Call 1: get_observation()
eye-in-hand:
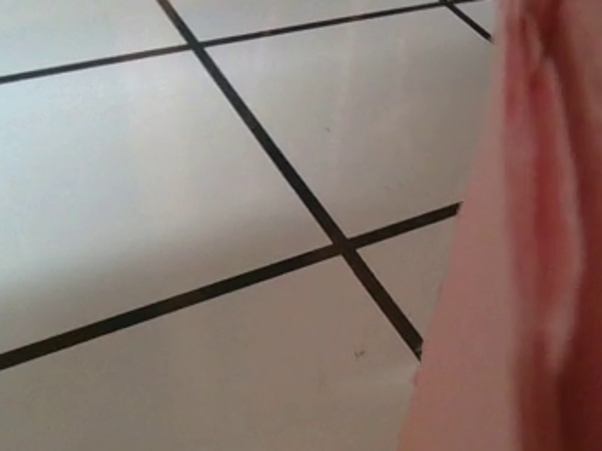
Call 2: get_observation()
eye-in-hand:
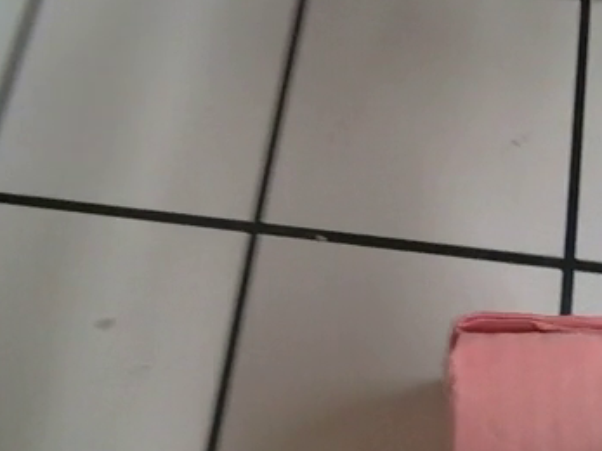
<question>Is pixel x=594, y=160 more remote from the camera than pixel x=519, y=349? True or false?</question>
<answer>true</answer>
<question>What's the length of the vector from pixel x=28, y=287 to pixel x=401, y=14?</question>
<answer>15.5 cm</answer>
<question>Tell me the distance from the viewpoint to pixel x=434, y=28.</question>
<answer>23.9 cm</answer>
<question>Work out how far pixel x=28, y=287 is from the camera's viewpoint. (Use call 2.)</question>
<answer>23.3 cm</answer>
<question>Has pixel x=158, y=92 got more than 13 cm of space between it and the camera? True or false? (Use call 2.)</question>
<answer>true</answer>
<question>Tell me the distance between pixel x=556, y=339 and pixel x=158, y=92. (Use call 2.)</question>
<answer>18.5 cm</answer>
